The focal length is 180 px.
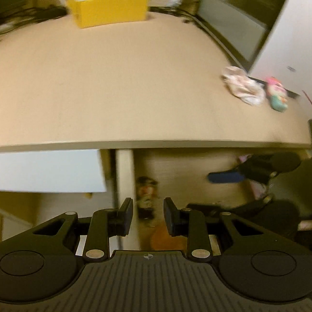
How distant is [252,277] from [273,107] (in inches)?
13.81

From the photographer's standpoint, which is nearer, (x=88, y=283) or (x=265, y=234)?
(x=88, y=283)

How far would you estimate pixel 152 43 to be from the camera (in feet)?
1.062

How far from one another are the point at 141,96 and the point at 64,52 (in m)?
0.198

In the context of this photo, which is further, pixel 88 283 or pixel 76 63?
pixel 76 63

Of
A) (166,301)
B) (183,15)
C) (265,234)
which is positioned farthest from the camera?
(183,15)

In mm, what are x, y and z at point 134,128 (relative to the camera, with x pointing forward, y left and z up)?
(207, 26, 32)

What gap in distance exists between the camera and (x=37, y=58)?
9.78 inches

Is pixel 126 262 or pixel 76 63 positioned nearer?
pixel 126 262

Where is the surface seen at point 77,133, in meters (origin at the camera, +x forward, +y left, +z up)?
(0.190, 0.090, 0.026)

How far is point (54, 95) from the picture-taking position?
21.1 cm

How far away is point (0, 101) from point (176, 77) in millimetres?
292

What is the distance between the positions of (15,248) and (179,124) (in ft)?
0.697

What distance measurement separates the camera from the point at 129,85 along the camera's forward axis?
0.242 m

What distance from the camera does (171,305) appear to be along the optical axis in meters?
0.036

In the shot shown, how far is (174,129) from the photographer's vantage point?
0.219 m

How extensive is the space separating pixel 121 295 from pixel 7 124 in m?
0.250

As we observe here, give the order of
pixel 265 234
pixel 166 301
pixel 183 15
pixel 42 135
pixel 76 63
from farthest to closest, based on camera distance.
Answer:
1. pixel 183 15
2. pixel 76 63
3. pixel 42 135
4. pixel 265 234
5. pixel 166 301

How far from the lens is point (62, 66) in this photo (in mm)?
243

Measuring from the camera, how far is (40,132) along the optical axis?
18.1 centimetres

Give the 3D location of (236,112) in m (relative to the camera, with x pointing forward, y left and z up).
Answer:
(0.260, -0.130, 0.070)

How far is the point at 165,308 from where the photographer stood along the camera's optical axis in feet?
0.115

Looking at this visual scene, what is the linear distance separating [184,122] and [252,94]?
152 millimetres
